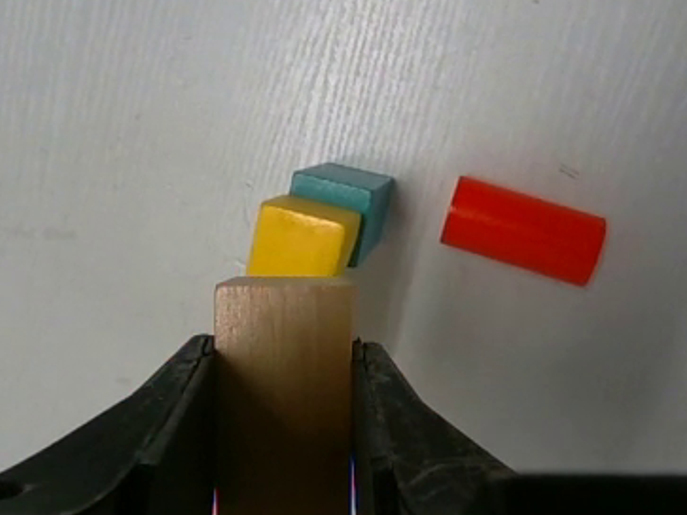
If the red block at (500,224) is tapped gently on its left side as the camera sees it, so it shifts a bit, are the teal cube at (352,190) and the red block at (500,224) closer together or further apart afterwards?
further apart

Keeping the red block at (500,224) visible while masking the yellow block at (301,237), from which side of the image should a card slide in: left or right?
left

